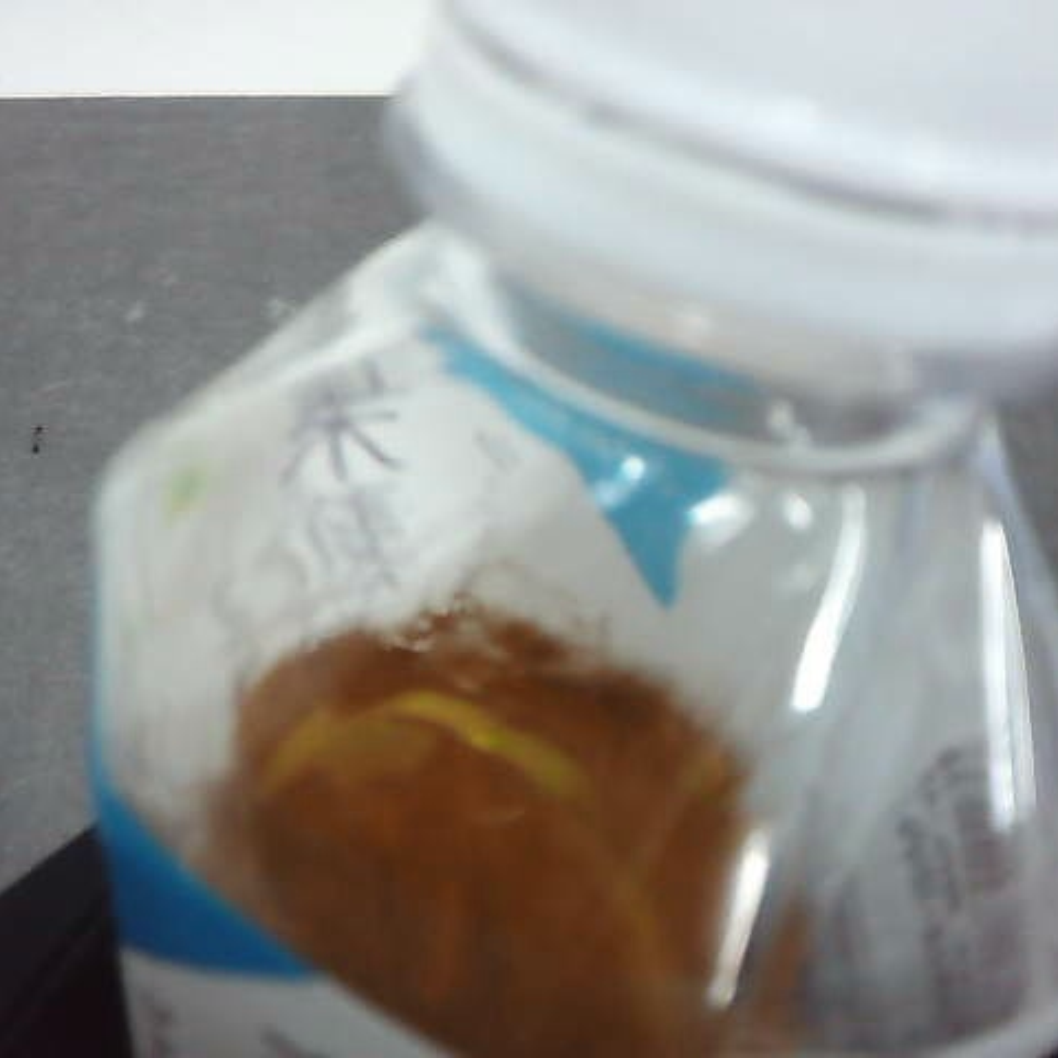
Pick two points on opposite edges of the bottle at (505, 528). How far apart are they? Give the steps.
Physical size: about 34.7 cm
Edges: (95, 528), (1028, 528)
Size in the image = 1028 - 95 = 933 px
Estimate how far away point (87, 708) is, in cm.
31.9
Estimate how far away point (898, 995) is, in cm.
7.2
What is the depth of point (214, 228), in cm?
50.2
